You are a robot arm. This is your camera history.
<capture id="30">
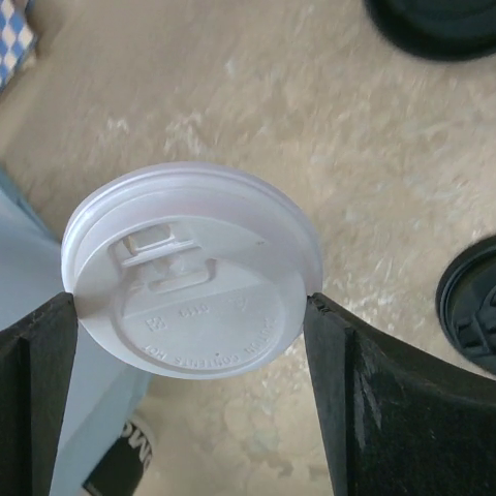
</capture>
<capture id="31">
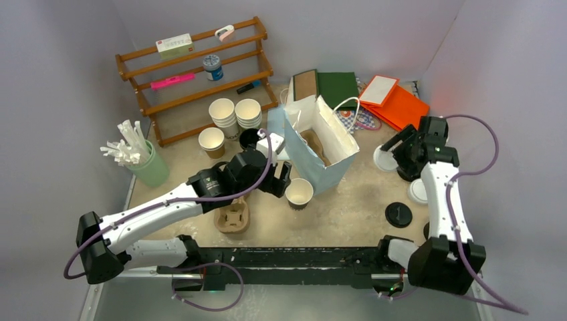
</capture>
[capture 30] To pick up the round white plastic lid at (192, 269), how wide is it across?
8.5cm

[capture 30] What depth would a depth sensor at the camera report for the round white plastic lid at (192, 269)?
14.2cm

